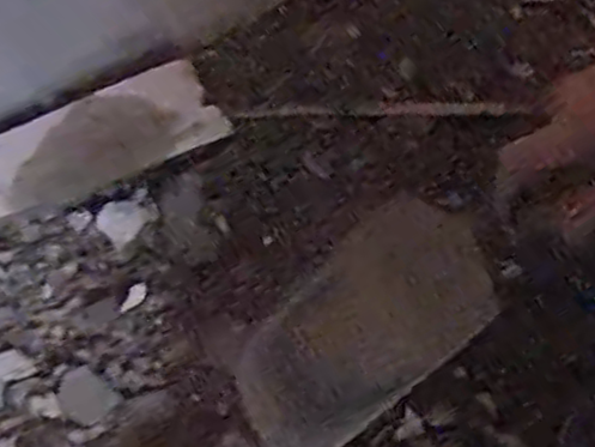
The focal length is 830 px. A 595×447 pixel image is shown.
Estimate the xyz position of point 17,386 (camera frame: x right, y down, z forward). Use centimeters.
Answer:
(-16.8, 9.8, 50.7)

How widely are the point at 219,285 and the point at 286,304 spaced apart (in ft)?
0.15

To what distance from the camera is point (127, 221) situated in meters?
0.56

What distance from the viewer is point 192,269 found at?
54.9 centimetres

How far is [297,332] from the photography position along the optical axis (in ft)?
1.70

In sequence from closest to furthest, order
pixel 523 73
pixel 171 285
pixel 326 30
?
pixel 171 285 < pixel 523 73 < pixel 326 30

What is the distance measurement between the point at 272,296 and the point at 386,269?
0.247ft

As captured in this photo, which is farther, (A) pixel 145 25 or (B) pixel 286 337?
(A) pixel 145 25

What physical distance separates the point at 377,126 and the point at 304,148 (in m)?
0.06

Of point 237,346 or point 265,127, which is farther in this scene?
point 265,127

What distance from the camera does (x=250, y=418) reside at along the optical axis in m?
0.48

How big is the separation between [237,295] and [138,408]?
0.09 m

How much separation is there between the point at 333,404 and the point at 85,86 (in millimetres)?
321

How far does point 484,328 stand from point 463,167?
0.404ft

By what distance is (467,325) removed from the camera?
1.665 feet

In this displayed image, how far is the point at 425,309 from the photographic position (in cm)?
51.6

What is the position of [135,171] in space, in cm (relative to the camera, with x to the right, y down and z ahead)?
(-11.0, -3.5, 57.2)

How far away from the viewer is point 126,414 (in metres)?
0.49

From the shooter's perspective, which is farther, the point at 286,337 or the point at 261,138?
the point at 261,138

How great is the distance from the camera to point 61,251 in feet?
1.84

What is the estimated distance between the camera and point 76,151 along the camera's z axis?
1.874 ft

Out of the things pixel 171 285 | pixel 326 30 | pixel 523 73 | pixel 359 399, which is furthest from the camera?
pixel 326 30

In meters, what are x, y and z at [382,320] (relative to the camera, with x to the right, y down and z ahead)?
(0.053, 0.060, 0.515)
